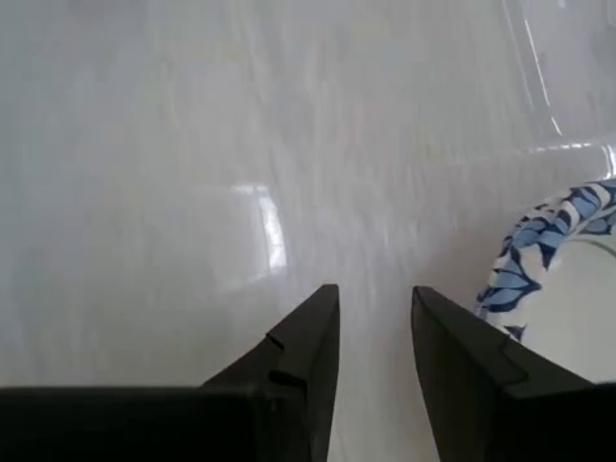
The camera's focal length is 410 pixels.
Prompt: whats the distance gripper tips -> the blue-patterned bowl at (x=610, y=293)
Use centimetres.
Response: About 19 centimeters from the blue-patterned bowl.

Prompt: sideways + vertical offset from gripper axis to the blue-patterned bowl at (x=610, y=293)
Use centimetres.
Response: It's 15 centimeters right and 6 centimeters down.

